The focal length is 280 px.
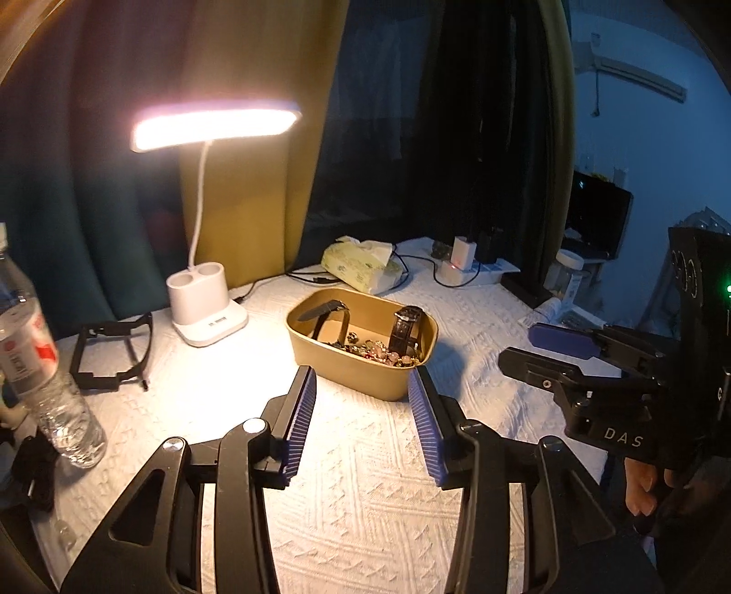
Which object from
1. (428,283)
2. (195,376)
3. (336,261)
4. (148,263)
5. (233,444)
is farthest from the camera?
(428,283)

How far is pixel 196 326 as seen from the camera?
339 millimetres

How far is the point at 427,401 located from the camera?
0.311ft

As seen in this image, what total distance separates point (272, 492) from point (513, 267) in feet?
2.057

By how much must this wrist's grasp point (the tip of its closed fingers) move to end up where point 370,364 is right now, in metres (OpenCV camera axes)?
(0.007, 0.027, 0.129)

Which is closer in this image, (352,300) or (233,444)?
(233,444)

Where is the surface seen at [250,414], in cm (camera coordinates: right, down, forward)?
(-11.2, 11.5, 24.8)

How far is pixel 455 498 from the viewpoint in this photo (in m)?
0.186

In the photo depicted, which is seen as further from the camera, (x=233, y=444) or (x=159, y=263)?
(x=159, y=263)

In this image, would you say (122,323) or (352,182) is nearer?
(122,323)

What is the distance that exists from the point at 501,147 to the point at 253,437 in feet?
3.884

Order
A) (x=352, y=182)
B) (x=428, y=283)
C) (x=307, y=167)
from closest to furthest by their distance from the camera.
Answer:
(x=307, y=167) → (x=428, y=283) → (x=352, y=182)

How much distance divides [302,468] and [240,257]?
1.151 ft

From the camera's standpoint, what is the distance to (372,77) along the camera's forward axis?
557mm

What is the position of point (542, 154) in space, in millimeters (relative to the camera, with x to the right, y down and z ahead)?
(669, -537, 791)

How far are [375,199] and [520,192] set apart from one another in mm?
641

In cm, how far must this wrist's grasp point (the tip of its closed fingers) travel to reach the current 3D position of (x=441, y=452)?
6.4

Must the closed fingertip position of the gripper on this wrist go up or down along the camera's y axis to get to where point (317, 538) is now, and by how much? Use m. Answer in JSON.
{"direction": "down", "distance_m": 0.144}

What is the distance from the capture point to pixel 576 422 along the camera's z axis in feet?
0.297

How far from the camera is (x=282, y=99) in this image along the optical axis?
31.6 cm

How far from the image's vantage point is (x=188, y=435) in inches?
8.20

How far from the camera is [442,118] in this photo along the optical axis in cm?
93.0

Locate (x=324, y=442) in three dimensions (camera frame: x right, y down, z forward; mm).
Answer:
(-35, 132, 233)

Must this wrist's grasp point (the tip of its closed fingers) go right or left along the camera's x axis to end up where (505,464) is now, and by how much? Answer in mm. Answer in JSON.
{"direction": "right", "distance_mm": 43}

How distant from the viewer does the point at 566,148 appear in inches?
28.09

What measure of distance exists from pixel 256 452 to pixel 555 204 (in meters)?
1.126

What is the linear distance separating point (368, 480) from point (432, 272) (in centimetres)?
45.9
